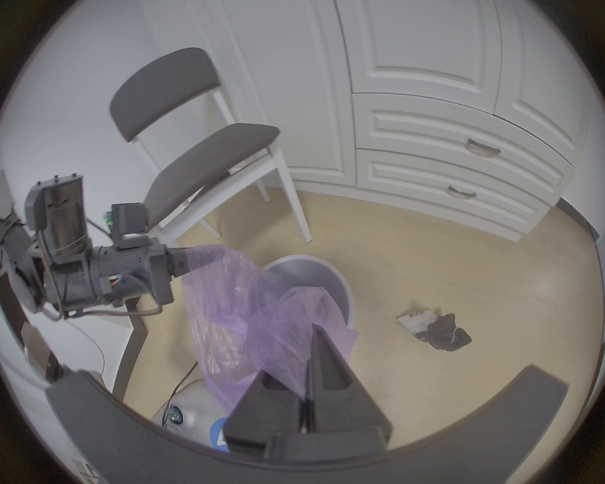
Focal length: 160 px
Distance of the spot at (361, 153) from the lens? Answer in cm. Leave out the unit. 51.2
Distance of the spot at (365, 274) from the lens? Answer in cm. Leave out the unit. 53.0
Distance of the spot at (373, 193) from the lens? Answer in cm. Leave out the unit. 64.7
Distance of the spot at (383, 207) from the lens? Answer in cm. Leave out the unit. 65.9
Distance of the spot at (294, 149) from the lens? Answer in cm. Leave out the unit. 62.5
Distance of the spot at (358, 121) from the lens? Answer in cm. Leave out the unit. 41.7
